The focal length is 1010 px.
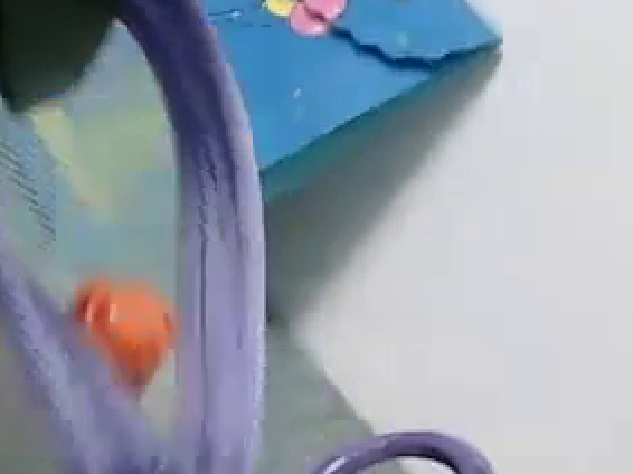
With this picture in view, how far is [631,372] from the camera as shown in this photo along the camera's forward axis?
1.651ft

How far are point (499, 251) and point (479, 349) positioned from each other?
5.7cm

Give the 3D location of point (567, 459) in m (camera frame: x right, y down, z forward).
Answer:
(0.132, 0.118, 0.517)

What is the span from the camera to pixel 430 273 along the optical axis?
1.928 feet

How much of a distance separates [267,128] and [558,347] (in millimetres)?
198

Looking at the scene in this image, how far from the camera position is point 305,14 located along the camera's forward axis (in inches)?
23.90

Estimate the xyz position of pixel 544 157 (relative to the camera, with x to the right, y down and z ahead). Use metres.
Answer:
(0.126, -0.045, 0.555)

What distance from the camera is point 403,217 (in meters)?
0.605

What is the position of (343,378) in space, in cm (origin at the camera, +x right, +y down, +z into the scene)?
(1.5, 8.6, 61.4)

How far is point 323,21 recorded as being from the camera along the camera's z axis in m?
0.602

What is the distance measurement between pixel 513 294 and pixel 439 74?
0.129m

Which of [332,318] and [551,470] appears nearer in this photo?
[551,470]

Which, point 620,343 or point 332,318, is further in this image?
point 332,318

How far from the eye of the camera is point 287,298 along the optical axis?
649mm

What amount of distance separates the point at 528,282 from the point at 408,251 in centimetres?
8.3

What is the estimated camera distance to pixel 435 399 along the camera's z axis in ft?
1.881

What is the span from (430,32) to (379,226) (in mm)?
117

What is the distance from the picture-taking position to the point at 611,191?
528 mm

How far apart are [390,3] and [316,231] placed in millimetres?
144

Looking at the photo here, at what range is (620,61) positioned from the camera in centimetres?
53.7
